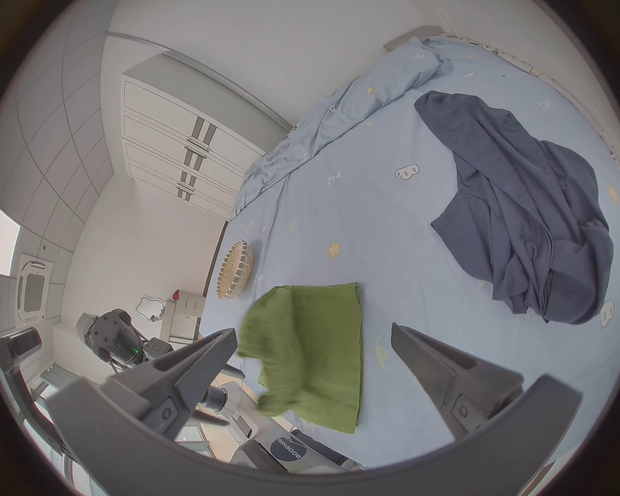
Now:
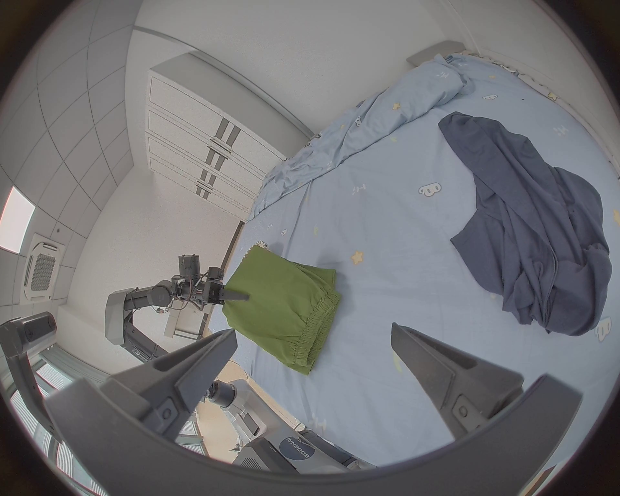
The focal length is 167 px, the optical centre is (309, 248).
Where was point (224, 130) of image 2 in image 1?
[200, 129]
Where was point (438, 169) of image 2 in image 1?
[415, 150]
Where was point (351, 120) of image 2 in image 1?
[326, 109]
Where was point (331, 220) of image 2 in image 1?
[307, 212]
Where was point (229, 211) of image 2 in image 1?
[212, 211]
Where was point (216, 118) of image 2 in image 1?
[191, 117]
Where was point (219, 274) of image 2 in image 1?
moved
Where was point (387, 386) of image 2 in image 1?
[372, 385]
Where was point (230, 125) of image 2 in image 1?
[205, 123]
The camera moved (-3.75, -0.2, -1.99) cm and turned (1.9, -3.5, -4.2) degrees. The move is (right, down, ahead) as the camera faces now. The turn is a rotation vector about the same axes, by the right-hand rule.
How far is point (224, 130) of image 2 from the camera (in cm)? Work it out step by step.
Same point in image 1: (200, 129)
Lens distortion: too large to triangulate
Depth ≈ 116.4 cm
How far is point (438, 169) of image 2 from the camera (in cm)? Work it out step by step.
Same point in image 1: (415, 150)
Lens distortion: too large to triangulate
Depth ≈ 31.6 cm
